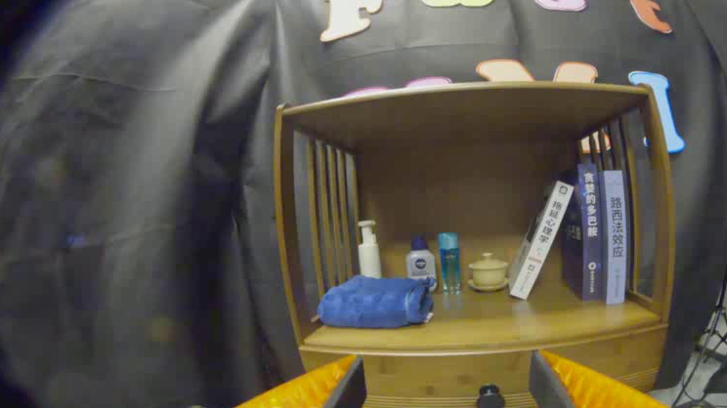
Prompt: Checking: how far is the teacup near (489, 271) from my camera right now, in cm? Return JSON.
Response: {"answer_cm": 59}

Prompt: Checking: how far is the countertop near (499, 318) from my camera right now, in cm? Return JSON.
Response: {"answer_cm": 44}

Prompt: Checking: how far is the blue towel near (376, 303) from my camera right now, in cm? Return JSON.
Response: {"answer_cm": 47}

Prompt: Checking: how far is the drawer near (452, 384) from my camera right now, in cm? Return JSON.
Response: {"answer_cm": 36}

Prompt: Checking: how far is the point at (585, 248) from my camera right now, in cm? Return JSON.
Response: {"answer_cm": 43}

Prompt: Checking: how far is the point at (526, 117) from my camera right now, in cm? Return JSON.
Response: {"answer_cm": 48}

